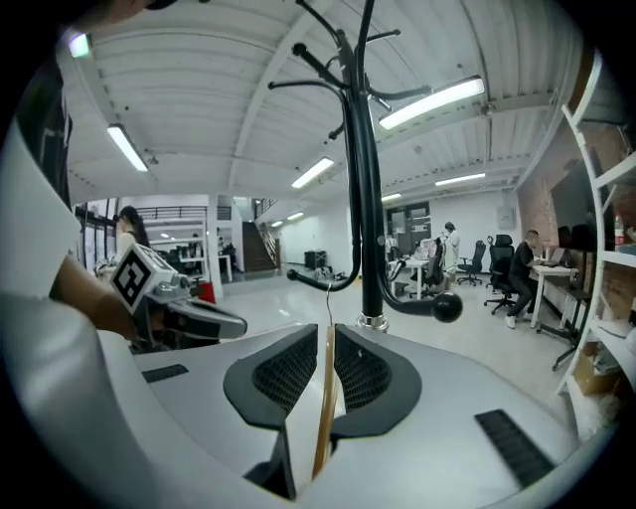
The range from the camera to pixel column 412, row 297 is 268 centimeters.
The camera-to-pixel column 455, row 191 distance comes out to 350 centimeters.
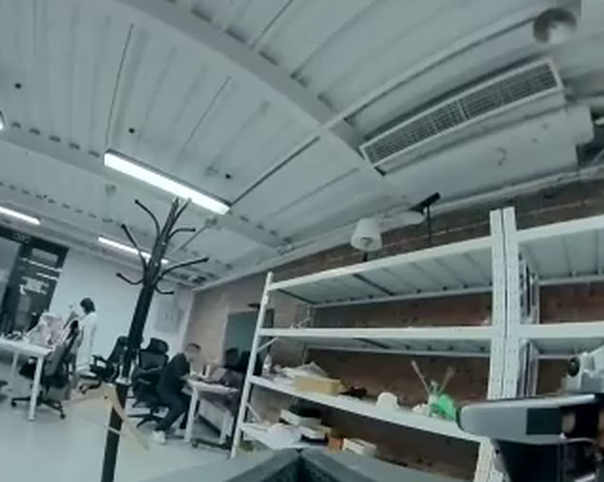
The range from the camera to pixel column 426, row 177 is 202 centimeters.
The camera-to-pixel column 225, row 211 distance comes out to 278 centimeters.
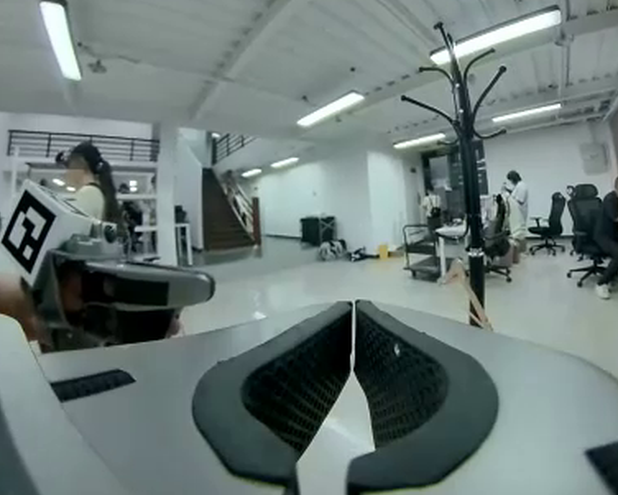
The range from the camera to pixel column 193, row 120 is 369 centimeters.
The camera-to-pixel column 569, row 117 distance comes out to 274 centimeters.
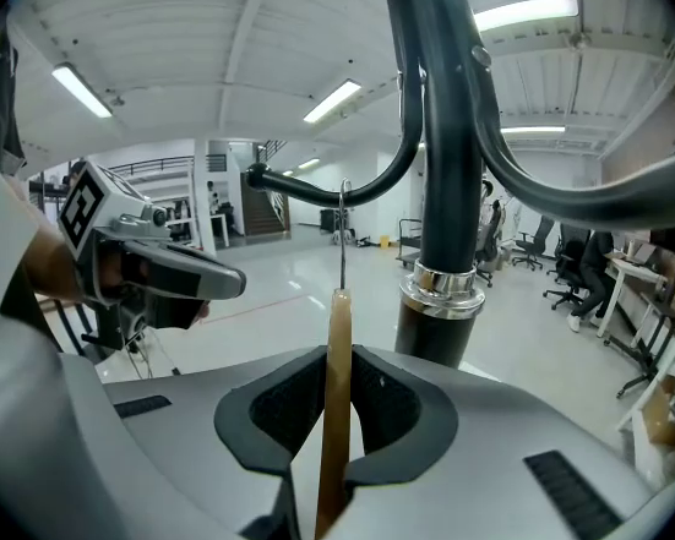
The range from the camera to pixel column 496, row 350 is 114 centimeters.
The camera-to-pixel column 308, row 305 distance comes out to 210 centimeters.
